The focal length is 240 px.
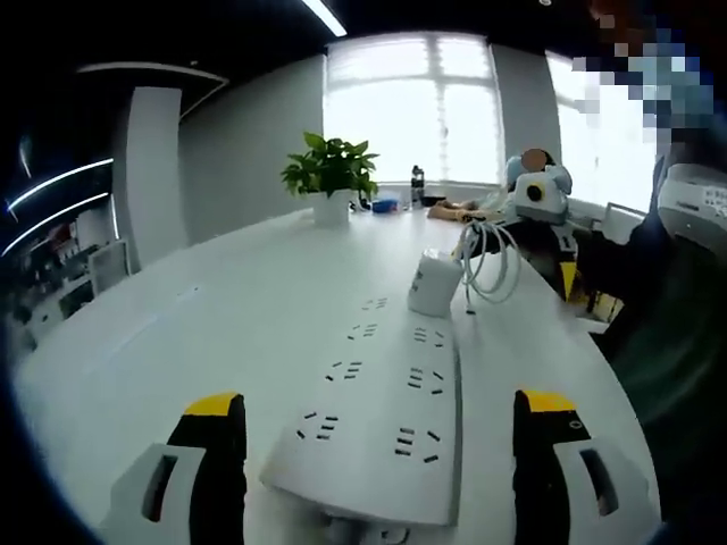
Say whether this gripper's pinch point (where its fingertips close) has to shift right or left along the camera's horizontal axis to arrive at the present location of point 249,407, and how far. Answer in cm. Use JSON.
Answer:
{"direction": "left", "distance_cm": 9.2}

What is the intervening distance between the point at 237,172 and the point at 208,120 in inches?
42.93

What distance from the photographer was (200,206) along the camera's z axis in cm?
255.4

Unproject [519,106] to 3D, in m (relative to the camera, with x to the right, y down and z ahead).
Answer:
(1.416, -1.736, 1.512)

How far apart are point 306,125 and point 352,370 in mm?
2635

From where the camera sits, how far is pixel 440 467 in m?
0.087

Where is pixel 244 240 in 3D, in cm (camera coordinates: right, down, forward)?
(-44.3, -15.4, 73.2)

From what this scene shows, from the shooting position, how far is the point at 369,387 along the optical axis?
0.133 metres

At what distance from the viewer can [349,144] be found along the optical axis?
821mm

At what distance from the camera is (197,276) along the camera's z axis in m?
0.431

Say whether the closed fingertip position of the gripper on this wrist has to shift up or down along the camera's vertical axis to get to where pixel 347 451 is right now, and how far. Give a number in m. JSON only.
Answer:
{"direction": "down", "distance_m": 0.028}

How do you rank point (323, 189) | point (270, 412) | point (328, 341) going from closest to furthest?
point (270, 412) → point (328, 341) → point (323, 189)

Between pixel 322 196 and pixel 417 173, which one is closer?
pixel 322 196

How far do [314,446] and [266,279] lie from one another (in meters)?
0.338

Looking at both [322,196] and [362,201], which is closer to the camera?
[322,196]

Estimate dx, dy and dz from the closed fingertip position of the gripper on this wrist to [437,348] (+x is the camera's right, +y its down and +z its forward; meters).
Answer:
(0.050, -0.004, 0.044)

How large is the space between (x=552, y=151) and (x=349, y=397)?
8.780ft

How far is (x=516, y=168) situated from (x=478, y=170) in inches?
58.08

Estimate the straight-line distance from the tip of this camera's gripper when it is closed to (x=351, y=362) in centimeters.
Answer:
3.6

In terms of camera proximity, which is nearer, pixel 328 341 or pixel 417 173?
pixel 328 341

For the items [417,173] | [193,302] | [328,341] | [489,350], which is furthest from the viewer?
[417,173]

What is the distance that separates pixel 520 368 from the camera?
0.171 metres

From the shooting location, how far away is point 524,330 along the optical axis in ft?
0.716

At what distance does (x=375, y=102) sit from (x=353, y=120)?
298 millimetres

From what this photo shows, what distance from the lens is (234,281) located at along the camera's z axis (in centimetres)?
38.9

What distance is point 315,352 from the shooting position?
8.27 inches

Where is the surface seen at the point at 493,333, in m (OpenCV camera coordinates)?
(0.123, 0.049, 0.221)
